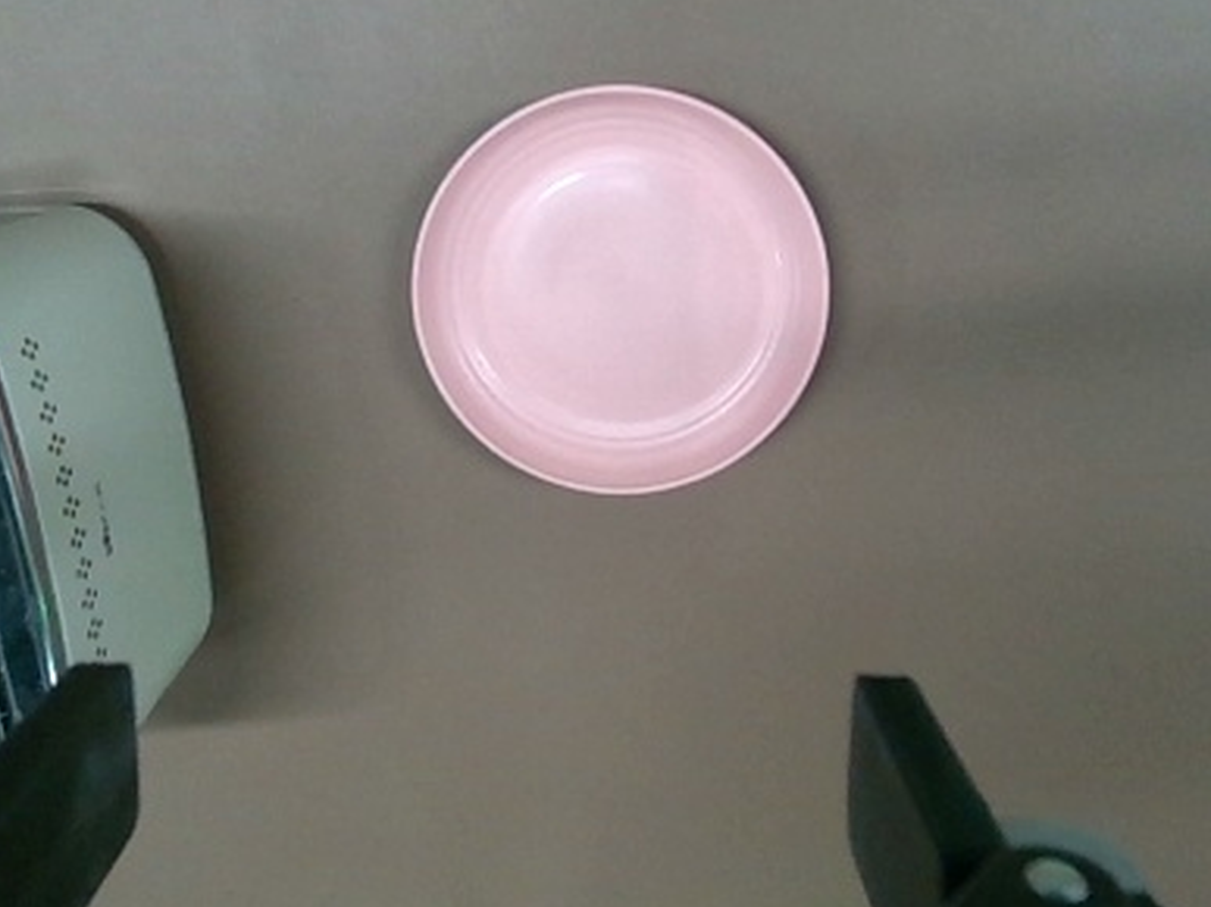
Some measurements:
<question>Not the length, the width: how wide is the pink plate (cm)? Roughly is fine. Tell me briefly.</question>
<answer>The pink plate has a width of 20 cm.</answer>
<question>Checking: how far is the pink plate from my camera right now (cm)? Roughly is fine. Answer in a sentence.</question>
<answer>The distance from the camera to the pink plate comes out to 60 cm.</answer>
